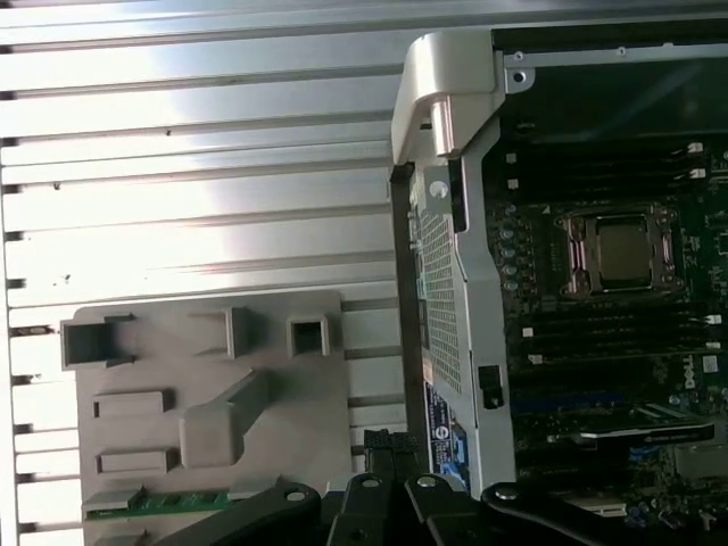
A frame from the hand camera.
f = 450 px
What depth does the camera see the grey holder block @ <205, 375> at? 36.2 cm
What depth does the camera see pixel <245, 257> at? 37.4 cm
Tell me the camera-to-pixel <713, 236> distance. 36.5 cm
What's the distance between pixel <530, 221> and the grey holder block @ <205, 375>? 29.0 cm
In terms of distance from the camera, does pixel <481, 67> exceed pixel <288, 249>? no
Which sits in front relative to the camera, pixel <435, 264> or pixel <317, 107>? pixel <435, 264>
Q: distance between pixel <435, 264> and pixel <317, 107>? 18.9 cm
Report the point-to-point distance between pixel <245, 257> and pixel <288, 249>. 3.6 cm
